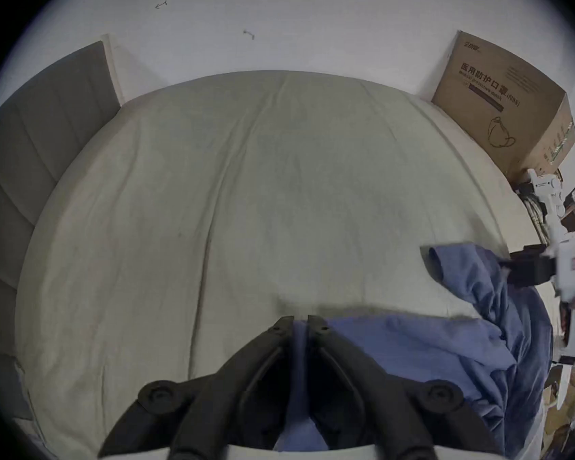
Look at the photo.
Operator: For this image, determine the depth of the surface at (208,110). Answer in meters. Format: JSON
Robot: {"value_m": 0.355}
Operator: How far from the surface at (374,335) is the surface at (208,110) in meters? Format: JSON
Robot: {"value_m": 0.485}
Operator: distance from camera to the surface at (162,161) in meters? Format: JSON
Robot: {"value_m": 0.253}
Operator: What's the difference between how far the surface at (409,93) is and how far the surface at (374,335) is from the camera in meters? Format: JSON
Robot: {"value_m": 0.519}
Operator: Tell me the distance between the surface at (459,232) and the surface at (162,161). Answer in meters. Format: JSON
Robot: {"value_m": 0.462}
